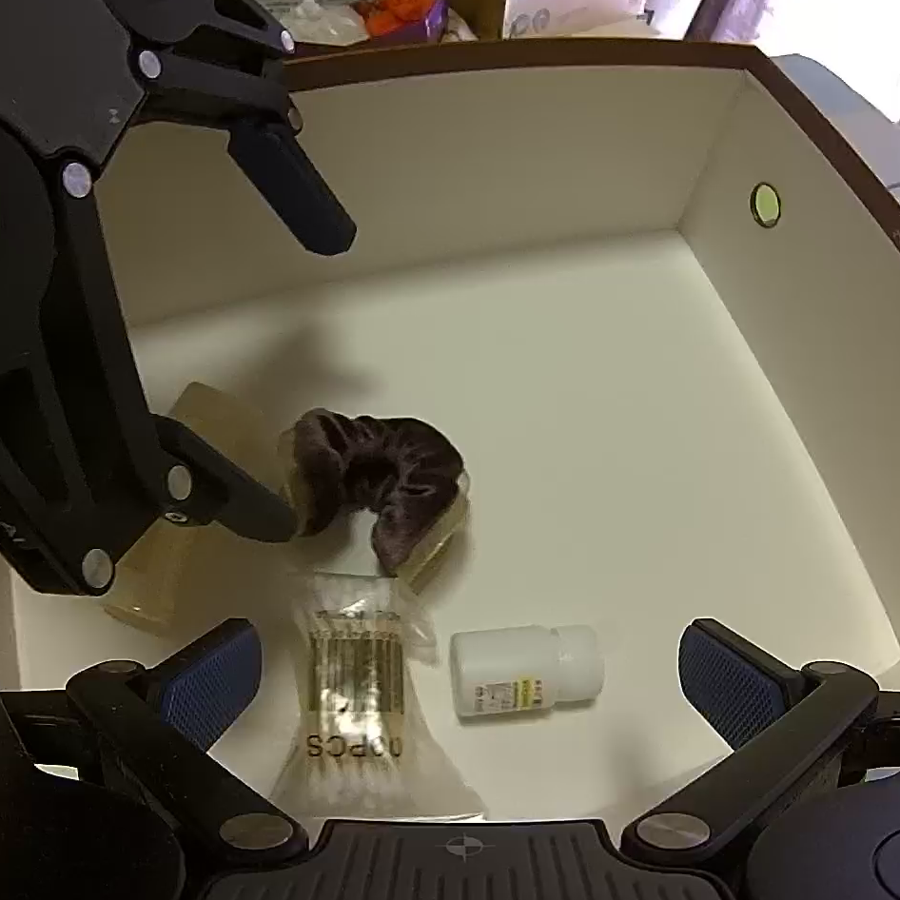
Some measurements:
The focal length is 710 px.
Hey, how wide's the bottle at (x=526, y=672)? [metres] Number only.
0.028
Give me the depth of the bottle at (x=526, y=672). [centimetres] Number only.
21.0
